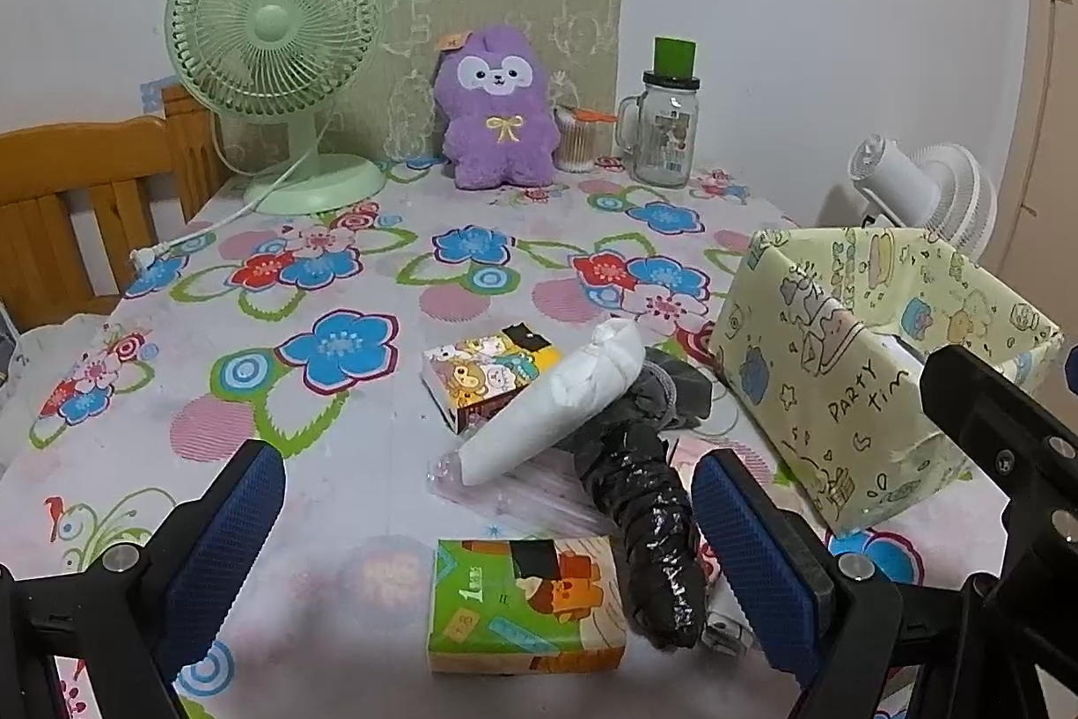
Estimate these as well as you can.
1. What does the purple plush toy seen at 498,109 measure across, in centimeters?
12.9 centimeters
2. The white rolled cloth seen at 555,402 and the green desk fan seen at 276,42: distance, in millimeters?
417 millimeters
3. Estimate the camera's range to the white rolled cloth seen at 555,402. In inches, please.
7.9 inches
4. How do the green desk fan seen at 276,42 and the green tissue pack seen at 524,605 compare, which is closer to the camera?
The green tissue pack
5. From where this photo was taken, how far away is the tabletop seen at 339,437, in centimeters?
28.3 centimeters
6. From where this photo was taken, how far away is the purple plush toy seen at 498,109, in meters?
0.599 meters
